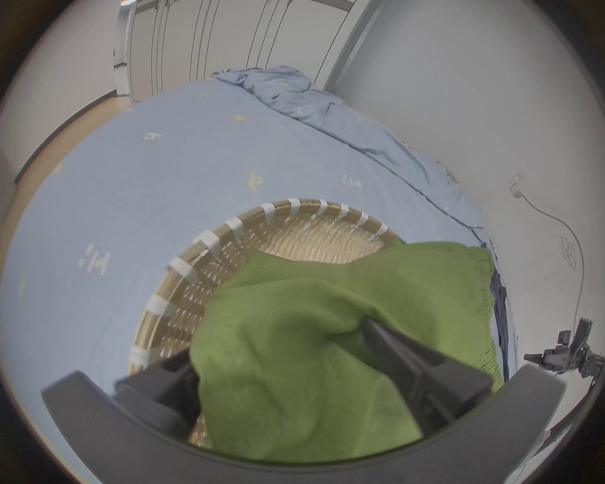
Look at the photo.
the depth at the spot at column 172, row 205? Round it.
17 cm

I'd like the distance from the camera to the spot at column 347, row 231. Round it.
17 cm

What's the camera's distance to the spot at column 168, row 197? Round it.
17 cm

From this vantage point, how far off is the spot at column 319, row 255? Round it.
17 cm

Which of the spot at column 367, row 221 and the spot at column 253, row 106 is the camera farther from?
the spot at column 253, row 106

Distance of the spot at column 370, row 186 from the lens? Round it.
35 cm

